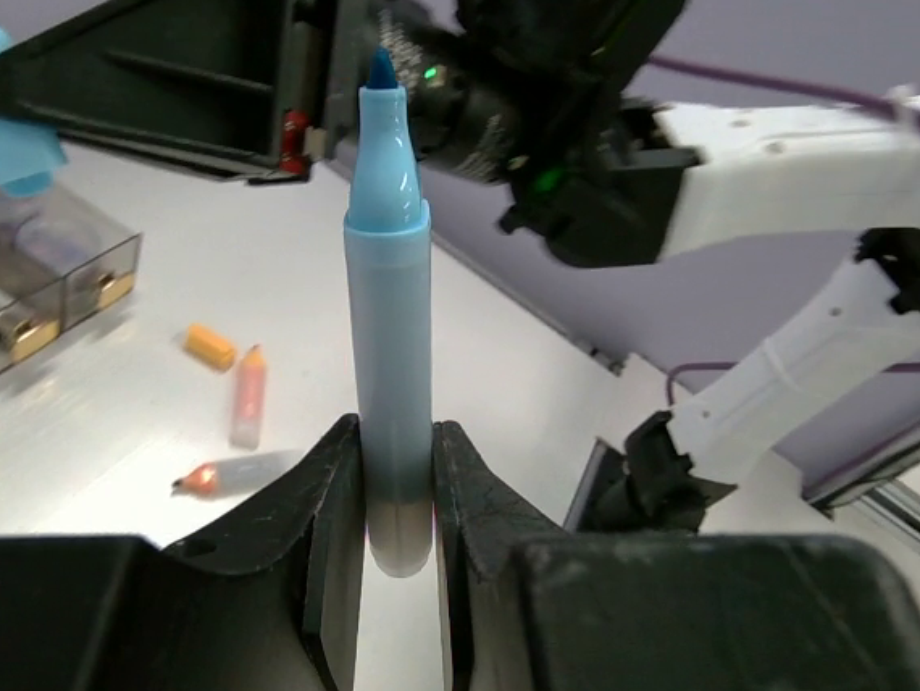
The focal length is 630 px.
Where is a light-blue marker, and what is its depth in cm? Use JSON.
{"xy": [386, 218], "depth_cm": 9.4}
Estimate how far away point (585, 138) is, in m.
0.263
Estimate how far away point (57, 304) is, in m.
0.478
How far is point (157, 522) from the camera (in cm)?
44.3
